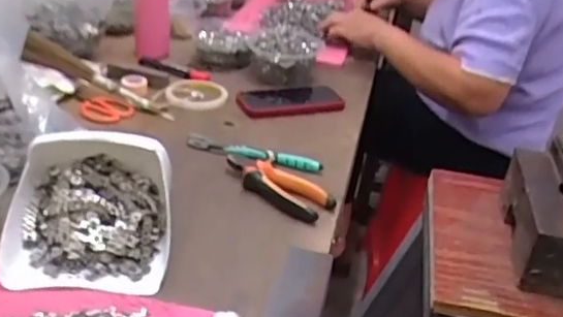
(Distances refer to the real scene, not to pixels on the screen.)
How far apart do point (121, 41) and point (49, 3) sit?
156mm

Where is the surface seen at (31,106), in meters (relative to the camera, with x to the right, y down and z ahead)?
(-0.306, -0.063, 0.721)

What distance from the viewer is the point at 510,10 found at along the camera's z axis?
108.0 centimetres

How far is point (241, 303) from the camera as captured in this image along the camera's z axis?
0.535 metres

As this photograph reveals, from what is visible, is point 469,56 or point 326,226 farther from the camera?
point 469,56

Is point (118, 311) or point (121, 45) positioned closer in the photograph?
point (118, 311)

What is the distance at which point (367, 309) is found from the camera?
0.981 metres

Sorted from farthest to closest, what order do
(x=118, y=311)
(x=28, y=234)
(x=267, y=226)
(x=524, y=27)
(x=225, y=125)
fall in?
(x=524, y=27)
(x=225, y=125)
(x=267, y=226)
(x=28, y=234)
(x=118, y=311)

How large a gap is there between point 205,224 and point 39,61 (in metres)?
0.467

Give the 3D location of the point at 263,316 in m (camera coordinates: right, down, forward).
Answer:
(-0.016, 0.141, 0.515)

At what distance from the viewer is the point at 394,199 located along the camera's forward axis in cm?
140.5

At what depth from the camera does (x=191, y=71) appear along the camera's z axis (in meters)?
1.014

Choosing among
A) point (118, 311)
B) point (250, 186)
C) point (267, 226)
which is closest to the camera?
point (118, 311)

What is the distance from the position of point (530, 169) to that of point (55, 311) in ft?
1.827

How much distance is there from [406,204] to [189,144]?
0.746 m

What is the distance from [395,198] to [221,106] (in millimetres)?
633

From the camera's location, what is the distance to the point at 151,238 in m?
0.579

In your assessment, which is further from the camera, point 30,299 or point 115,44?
point 115,44

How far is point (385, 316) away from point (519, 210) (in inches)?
13.06

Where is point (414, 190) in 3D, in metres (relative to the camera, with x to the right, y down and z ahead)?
(0.311, 0.075, 1.363)

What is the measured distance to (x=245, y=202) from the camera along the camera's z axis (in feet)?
2.249

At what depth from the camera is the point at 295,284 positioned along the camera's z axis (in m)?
0.551

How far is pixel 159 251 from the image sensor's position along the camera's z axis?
0.581 meters
